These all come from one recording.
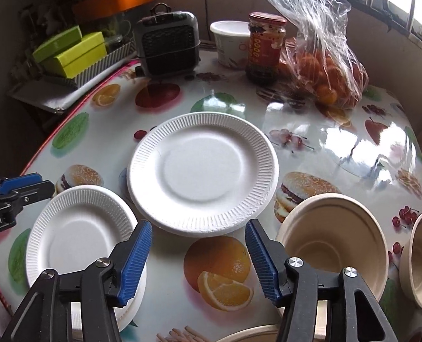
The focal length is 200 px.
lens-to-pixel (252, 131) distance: 25 centimetres
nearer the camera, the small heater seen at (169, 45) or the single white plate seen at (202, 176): the single white plate
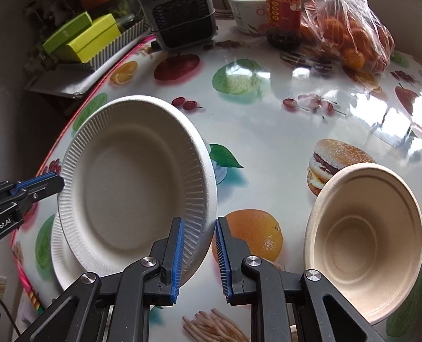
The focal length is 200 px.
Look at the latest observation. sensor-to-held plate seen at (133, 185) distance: 16 centimetres
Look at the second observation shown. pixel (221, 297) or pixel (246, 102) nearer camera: pixel (221, 297)
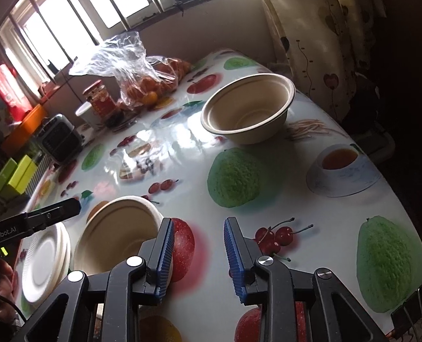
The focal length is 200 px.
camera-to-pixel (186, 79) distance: 53 centimetres
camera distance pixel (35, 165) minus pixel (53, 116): -12 centimetres
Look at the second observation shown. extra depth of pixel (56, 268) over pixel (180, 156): 3 centimetres
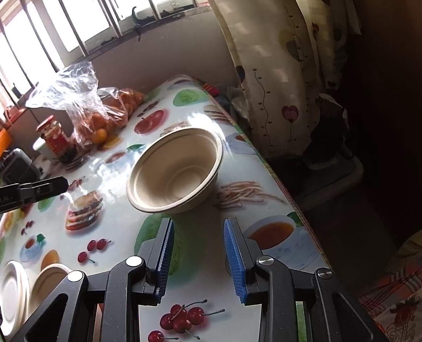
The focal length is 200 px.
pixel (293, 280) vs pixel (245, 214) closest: pixel (293, 280)
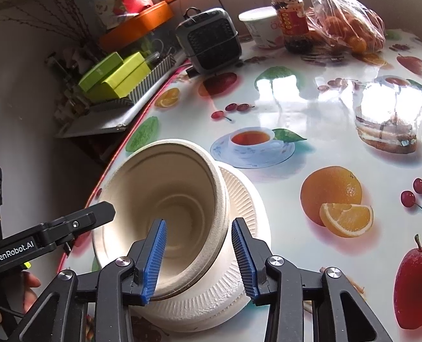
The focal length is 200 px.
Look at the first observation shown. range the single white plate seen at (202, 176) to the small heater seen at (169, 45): 25 centimetres
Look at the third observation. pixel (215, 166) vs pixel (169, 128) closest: pixel (215, 166)
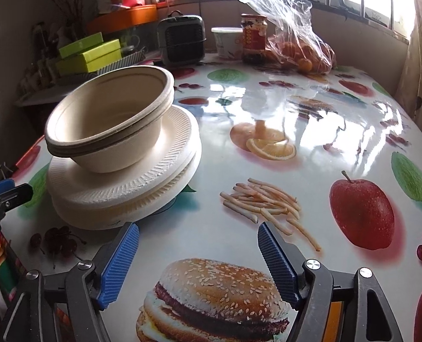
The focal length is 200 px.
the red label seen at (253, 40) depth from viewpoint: 40 centimetres
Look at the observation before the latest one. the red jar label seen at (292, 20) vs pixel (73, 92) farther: pixel (73, 92)
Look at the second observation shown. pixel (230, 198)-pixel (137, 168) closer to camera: pixel (137, 168)
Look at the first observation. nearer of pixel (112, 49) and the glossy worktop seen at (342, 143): the glossy worktop seen at (342, 143)
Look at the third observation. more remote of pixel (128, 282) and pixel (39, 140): pixel (39, 140)
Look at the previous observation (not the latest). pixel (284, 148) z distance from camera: 22 centimetres
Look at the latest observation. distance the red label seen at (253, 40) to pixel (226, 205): 43 centimetres
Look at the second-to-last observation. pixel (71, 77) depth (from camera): 75 centimetres
